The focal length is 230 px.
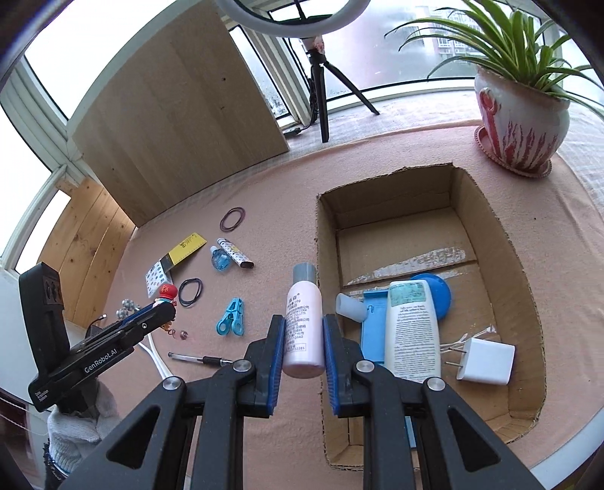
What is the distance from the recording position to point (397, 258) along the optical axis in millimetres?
234

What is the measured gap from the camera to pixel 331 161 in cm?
37.1

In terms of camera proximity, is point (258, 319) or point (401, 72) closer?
point (258, 319)

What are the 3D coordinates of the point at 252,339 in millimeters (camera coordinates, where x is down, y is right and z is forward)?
(91, -60, 260)

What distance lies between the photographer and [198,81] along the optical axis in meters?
0.32

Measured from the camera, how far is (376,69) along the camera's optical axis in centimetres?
39.7

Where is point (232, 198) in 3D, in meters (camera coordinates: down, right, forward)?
(-0.123, -0.137, 0.429)

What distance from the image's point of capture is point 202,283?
0.34m

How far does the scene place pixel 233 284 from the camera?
0.32 m

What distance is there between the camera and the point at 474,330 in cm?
16.6

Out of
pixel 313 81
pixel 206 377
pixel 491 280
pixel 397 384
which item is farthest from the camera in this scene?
pixel 313 81

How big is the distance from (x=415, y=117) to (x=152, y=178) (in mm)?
635

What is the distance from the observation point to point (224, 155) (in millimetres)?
456

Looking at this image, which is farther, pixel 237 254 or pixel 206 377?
pixel 237 254

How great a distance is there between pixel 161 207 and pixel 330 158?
19.14 inches

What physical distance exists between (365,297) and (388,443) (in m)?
0.19

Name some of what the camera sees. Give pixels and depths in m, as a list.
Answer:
- white charger [485,360]: 0.129 m
- blue holder [374,332]: 0.200 m
- pink bottle [304,324]: 0.105 m
- white lotion bottle [413,328]: 0.162 m
- blue clip [231,322]: 0.281 m

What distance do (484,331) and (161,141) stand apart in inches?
25.83
